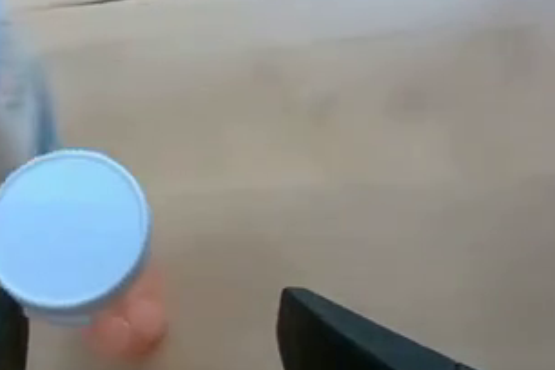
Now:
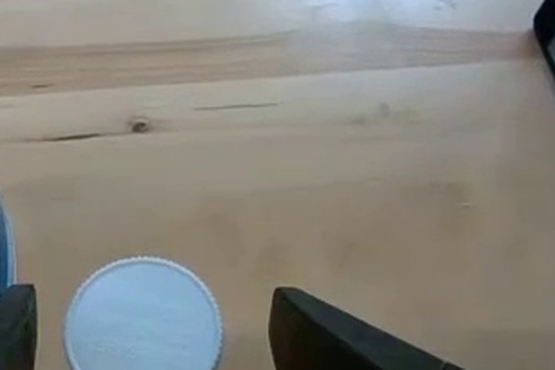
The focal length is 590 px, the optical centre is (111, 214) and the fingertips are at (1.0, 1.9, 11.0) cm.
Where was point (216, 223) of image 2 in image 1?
[265, 79]
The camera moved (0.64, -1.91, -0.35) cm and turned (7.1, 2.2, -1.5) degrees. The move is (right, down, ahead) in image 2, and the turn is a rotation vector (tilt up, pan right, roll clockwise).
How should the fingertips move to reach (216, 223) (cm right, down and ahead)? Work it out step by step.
In image 1: (265, 79)
Lens distortion: small
With the camera's turn undone = (265, 79) rotated by (-7.1, -2.2, 1.5) degrees = (241, 159)
Shift in y = 159 − 223 = -64 px
Pixels from centre = 159 − 214 = -55 px
Depth = (focal length × move down − pixels from centre × move ahead) / shift = (590 × (-1.91) − (-55) × (-0.35)) / (-64) = (-1126.9 − 19.25) / (-64) = -1146.15 / (-64) = 17.9 cm
Right of the camera = (x − centre x) × depth / focal length = (216 − 111) × 17.9 / 590 = 3.2 cm
Down from the camera = (y − centre y) × depth / focal length = (223 − 214) × 17.9 / 590 = 0.3 cm
From the fingertips = (right, down, depth) − fingertips = (3.2, 0.3, 17.9) − (1.0, 1.9, 11.0) = (2.2, -1.6, 6.9) cm
Would the fingertips close on that exact spot? no
